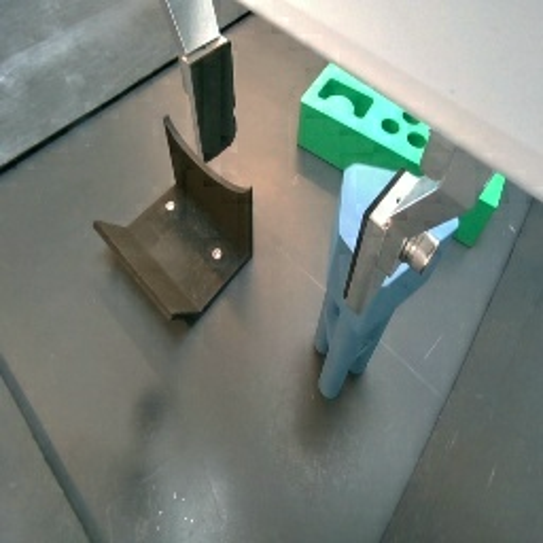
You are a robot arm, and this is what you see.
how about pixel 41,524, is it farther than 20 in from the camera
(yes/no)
no
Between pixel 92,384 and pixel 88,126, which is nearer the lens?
pixel 92,384
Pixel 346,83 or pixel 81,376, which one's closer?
pixel 81,376
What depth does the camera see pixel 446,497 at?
9.0 in
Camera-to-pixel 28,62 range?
16.2 in
